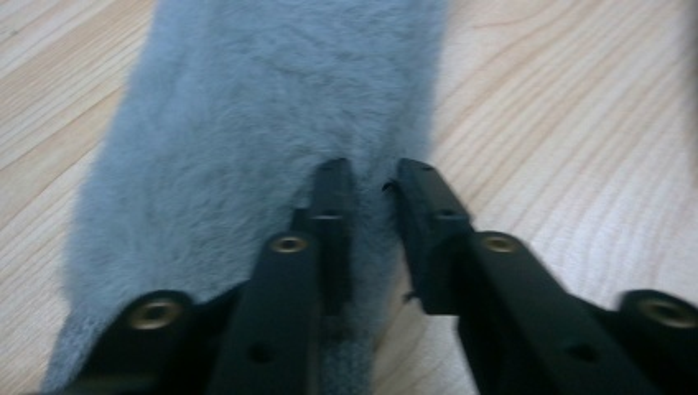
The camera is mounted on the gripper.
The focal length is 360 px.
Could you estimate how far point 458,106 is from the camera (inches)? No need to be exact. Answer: 5 inches.
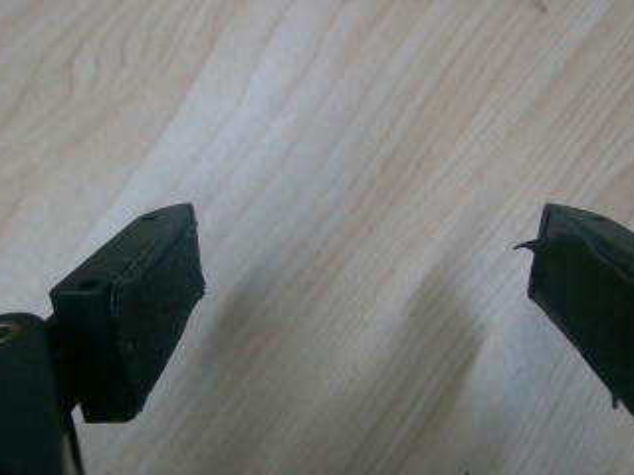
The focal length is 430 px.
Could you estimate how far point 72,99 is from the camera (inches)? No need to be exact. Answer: 5 inches.
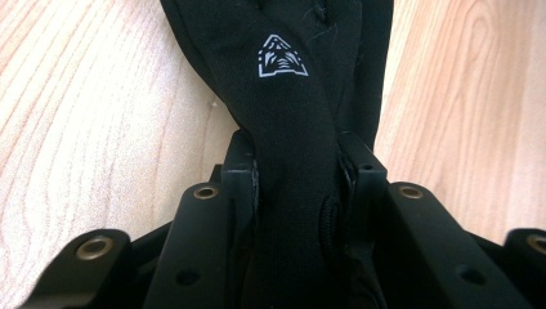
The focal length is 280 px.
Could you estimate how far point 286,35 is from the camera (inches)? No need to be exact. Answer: 4 inches.
